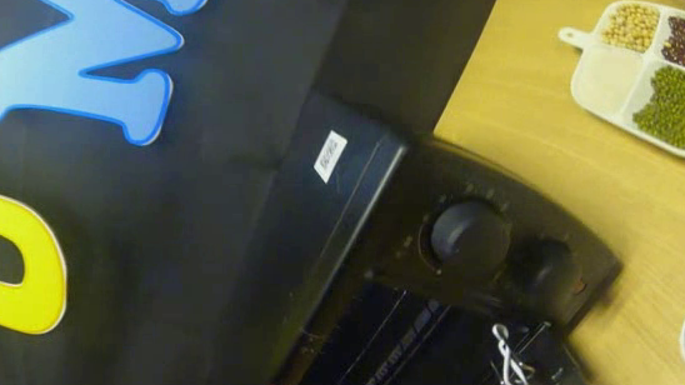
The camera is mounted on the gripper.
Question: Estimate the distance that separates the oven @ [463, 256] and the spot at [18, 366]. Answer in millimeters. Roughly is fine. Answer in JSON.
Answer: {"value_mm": 772}

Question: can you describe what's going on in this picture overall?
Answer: a black appliance with round knobs sits tilted across the middle of the view, partly over a light wooden surface. a sectioned dish of beans or grains is at the top right, and big colourful letter shapes are on a dark surface at the left. there's also a shiny metal utensil or handle near the bottom.

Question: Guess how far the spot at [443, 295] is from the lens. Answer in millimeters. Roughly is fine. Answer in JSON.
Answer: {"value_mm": 194}

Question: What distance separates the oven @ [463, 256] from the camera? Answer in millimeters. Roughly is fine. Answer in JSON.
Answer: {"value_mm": 178}

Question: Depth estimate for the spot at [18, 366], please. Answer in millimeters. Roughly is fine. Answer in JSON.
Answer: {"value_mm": 484}

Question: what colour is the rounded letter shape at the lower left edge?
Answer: bright yellow

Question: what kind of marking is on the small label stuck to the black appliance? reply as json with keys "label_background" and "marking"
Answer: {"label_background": "white", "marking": "small dark printed characters"}

